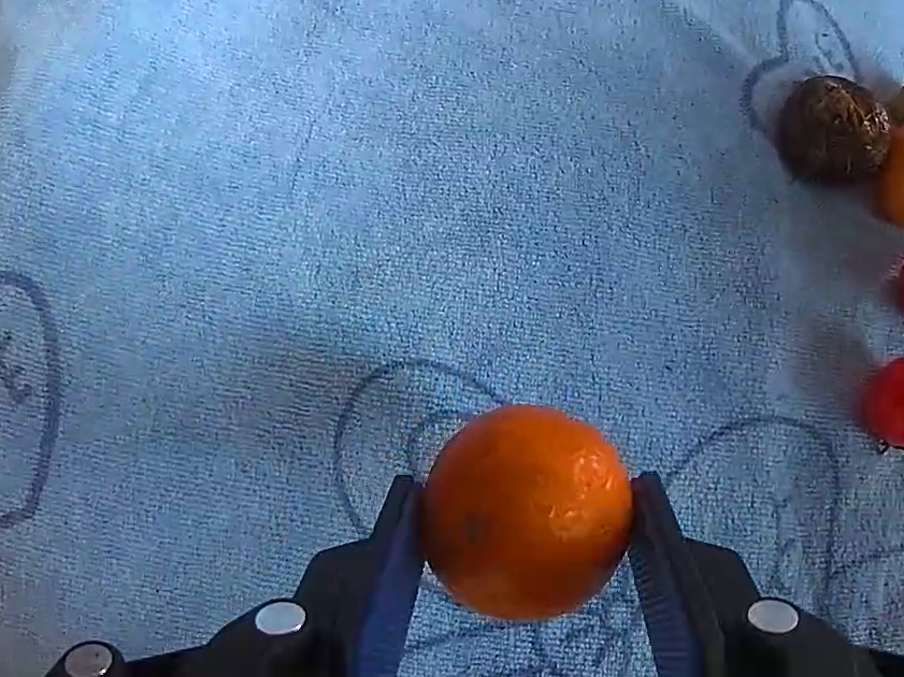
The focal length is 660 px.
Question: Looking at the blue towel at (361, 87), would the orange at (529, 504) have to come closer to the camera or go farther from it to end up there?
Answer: farther

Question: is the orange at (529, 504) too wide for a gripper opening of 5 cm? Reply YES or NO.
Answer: NO.

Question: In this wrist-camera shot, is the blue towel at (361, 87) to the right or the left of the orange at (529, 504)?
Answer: left

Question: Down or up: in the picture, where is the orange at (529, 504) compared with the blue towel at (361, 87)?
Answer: down

